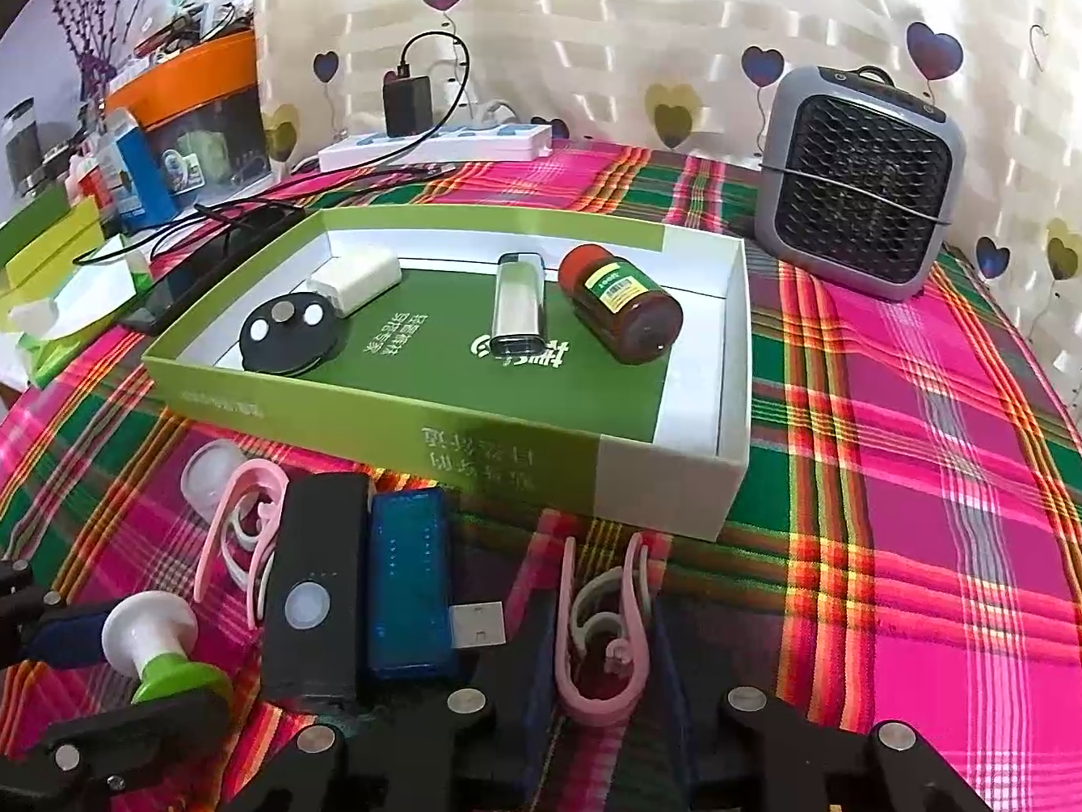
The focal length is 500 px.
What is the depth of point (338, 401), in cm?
13.0
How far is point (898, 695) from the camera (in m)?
0.114
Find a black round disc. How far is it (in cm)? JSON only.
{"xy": [290, 333], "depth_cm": 17.5}
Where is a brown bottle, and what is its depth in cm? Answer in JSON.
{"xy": [636, 319], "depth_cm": 17.4}
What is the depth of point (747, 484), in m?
0.159
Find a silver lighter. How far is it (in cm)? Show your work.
Pixel: (519, 279)
Edges: (494, 305), (544, 305)
Span in the image = 544 - 494 = 50 px
Physical span ≈ 2.1 cm
Depth = focal length · physical span / span in the image = 500 · 2.1 / 50 = 21.0 cm
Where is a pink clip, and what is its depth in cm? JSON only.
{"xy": [254, 475], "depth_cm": 12.6}
